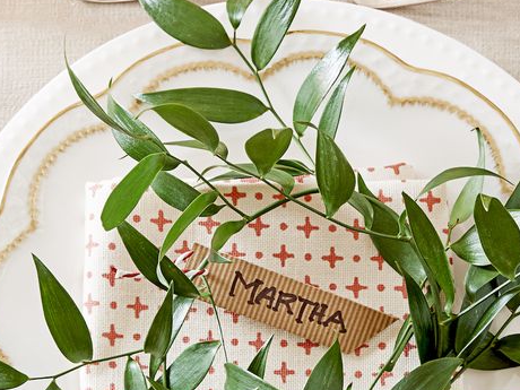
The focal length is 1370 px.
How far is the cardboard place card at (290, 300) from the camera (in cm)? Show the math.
Edges: (186, 261), (382, 333)
Actual span ≈ 10.2 cm
Apparent span = √((382 - 186)² + (333 - 261)²) = 209 px
Depth = focal length × actual span / apparent span = 1370 × 10.2 / 209 = 66.9 cm
